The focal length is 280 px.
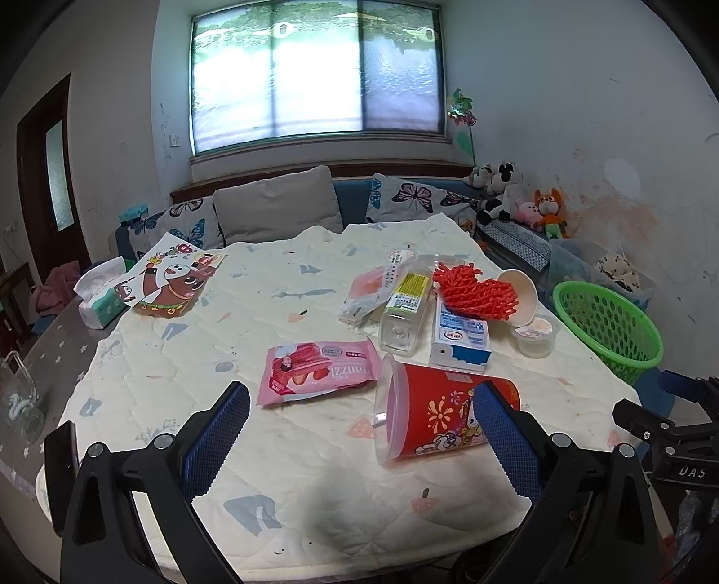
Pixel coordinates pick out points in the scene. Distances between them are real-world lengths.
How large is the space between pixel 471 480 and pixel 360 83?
2369 millimetres

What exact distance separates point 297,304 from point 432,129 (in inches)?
86.45

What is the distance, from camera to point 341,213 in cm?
136.4

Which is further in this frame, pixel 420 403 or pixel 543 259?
pixel 543 259

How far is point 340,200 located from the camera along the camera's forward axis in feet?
4.37

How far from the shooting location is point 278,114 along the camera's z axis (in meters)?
1.67

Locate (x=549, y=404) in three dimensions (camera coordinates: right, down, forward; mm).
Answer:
(211, 109, 238)

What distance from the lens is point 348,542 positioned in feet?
0.49

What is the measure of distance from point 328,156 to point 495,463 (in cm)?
208.6

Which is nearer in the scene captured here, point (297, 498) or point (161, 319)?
point (297, 498)

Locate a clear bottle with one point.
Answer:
(402,310)

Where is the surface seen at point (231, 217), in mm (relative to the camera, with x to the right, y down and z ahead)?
(-617, -429, 1196)

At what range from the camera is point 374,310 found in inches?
14.96

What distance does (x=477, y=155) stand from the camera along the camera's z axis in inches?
61.72

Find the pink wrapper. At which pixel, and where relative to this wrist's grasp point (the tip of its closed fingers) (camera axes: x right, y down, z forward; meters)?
(315, 373), offset (-0.042, 0.032, 0.133)

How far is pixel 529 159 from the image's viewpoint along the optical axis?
114.7 centimetres

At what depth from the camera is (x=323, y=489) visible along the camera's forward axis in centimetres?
18.8

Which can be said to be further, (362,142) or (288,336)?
(362,142)

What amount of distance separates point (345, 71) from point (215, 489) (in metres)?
2.41
